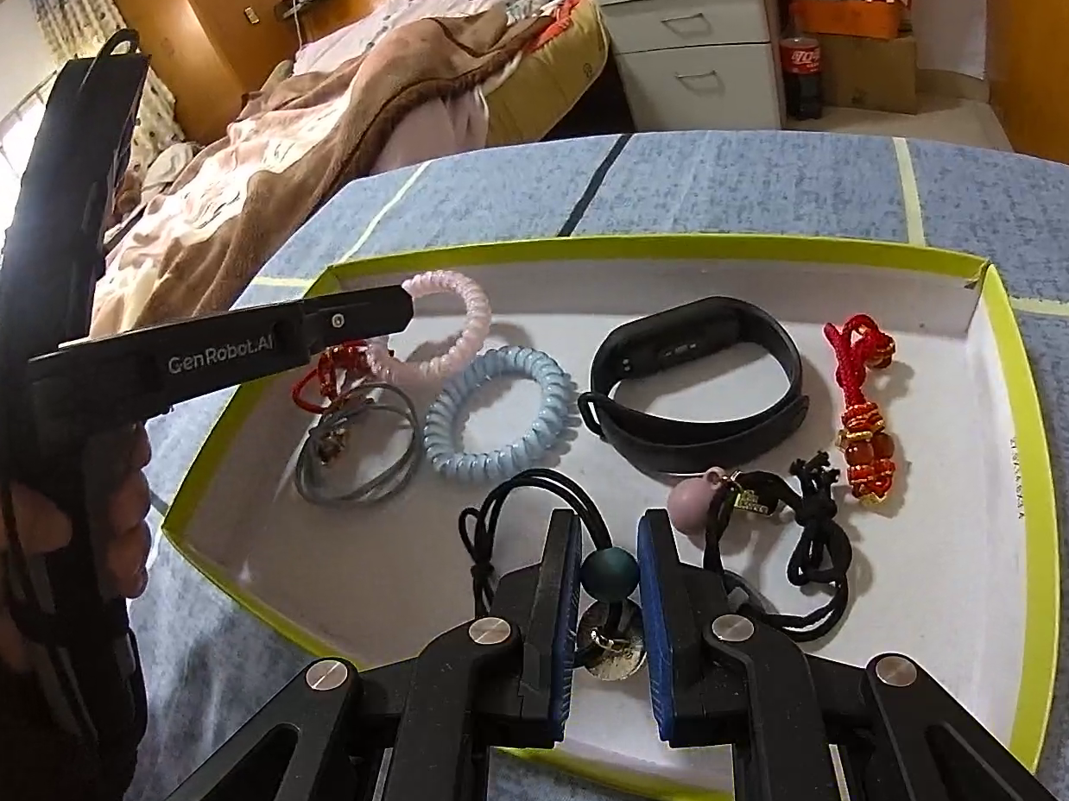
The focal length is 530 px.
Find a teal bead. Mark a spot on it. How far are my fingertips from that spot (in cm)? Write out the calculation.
Where the fingertips would meet: at (608, 541), depth ≈ 12.9 cm
Teal bead: at (610, 576), depth ≈ 11.1 cm
Ahead = object depth - fingertip depth = 11.1 - 12.9 = -1.8 cm
Right of the fingertips ≈ 0.0 cm
Down from the fingertips ≈ 0.3 cm
Straight-line distance = √(ahead² + right² + down²) = √((-1.8)² + 0.0² + 0.3²) = 1.8 cm
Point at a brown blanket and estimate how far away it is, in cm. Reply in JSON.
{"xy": [207, 249], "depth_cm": 59.6}
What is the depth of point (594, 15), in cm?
102.5
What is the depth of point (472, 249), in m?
0.200
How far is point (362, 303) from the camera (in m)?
0.172
